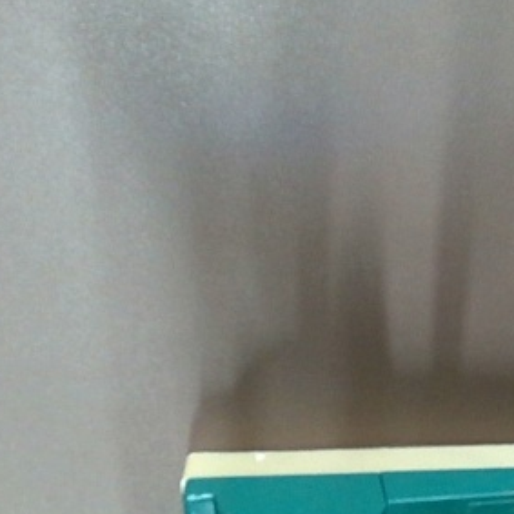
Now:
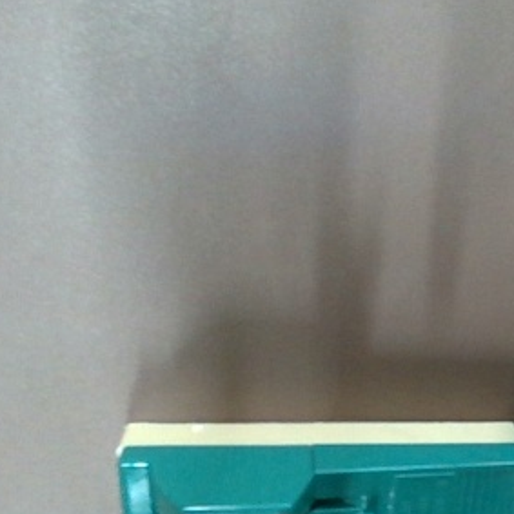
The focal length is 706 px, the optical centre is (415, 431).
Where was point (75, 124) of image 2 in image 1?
[137, 147]
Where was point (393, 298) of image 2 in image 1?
[461, 318]
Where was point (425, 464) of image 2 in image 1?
[499, 491]
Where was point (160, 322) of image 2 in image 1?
[223, 348]
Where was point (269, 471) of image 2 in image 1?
[339, 502]
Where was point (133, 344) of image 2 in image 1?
[195, 371]
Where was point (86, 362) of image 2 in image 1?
[147, 390]
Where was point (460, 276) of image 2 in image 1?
out of view
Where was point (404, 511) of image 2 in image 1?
out of view
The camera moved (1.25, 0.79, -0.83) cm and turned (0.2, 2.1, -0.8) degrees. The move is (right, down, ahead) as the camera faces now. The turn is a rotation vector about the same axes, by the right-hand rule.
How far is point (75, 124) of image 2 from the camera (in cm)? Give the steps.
In image 1: (137, 147)
Lens distortion: small
With the camera's turn undone = (137, 147) rotated by (-0.2, -2.1, 0.8) degrees = (111, 141)
Shift in x = 111 - 75 = 36 px
Pixels from centre = 111 - 415 = -304 px
Depth = (focal length * move right - pixels from centre * move ahead) / shift = (706 * 1.25 - (-304) * (-0.83)) / 36 = (882.5 - 252.32) / 36 = 630.18 / 36 = 17.5 cm
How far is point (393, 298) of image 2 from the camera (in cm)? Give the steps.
In image 1: (461, 318)
Lens distortion: small
With the camera's turn undone = (461, 318) rotated by (-0.2, -2.1, 0.8) degrees = (437, 321)
Shift in x = 437 - 393 = 44 px
Pixels from centre = 437 - 415 = 22 px
Depth = (focal length * move right - pixels from centre * move ahead) / shift = (706 * 1.25 - 22 * (-0.83)) / 44 = (882.5 - (-18.26)) / 44 = 900.76 / 44 = 20.5 cm
